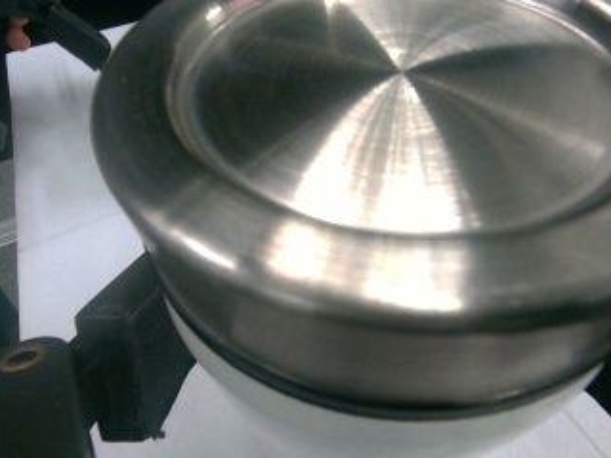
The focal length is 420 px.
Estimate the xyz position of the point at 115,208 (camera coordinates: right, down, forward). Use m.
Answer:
(-0.115, -0.012, 0.260)

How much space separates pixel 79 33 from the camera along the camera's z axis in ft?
0.93

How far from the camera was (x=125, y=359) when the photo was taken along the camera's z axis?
68 mm

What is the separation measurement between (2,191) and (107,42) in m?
1.36

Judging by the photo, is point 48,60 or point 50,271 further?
point 48,60

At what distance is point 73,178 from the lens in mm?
281

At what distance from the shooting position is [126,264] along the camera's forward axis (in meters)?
0.23

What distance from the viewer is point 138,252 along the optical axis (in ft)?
0.78

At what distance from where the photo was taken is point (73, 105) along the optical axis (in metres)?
0.34

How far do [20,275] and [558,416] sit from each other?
0.27 m

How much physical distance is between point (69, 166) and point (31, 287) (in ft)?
0.31

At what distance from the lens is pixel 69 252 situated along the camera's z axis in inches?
9.55

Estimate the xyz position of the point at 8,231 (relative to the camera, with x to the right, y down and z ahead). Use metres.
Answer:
(-0.854, 0.008, 1.250)

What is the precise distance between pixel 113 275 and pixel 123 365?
0.581 feet

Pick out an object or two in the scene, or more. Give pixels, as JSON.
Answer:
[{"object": "lid", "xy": [407, 144]}]

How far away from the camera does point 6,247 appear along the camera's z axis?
122.0cm
